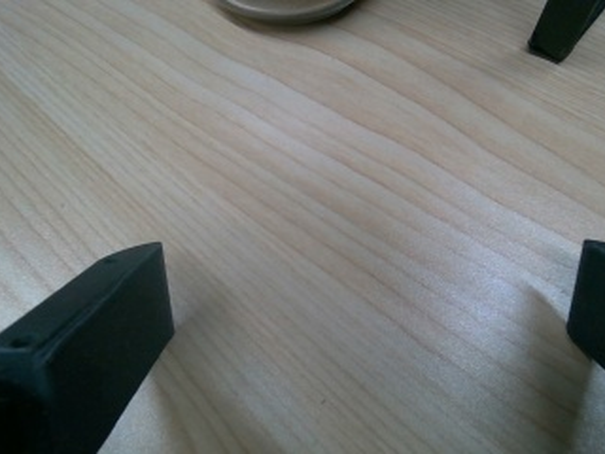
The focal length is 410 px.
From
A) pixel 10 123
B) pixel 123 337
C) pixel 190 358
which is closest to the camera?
pixel 123 337

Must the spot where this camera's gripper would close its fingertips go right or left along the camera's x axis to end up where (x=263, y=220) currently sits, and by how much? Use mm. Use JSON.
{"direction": "left", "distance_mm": 27}

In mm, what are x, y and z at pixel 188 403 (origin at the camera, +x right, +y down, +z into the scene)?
(-25, 38, 91)

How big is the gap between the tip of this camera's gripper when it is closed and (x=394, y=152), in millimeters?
31

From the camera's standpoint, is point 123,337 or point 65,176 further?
point 65,176

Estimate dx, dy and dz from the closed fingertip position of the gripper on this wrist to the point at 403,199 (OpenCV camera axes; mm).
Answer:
(11, -14, 0)

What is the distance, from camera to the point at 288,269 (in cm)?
10.4

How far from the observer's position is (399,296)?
99 mm

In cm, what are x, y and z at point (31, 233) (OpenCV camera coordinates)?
(-7.1, 0.2, 11.2)

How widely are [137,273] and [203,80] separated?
86 mm

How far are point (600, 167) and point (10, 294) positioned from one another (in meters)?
0.161

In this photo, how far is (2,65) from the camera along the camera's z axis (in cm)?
14.3

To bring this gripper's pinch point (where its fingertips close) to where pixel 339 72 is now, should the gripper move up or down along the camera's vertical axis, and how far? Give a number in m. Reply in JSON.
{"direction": "up", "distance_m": 0.057}

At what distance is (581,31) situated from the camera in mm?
123

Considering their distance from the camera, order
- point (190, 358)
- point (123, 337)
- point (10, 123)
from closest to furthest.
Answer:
point (123, 337)
point (190, 358)
point (10, 123)

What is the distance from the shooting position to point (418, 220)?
0.108 metres

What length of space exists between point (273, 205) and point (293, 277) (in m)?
0.022

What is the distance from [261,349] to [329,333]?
0.016 metres

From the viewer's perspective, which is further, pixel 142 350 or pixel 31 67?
pixel 31 67

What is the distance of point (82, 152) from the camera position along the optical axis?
0.124 meters

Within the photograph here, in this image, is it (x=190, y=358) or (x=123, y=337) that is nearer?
(x=123, y=337)

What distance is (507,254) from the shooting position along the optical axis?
0.103 meters

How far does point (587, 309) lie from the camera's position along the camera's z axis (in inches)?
3.00

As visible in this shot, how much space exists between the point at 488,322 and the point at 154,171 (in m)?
0.098

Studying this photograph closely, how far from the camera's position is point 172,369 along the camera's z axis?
3.71 inches

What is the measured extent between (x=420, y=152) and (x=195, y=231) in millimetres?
67

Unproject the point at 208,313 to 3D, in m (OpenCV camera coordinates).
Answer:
(-0.022, 0.021, 0.100)
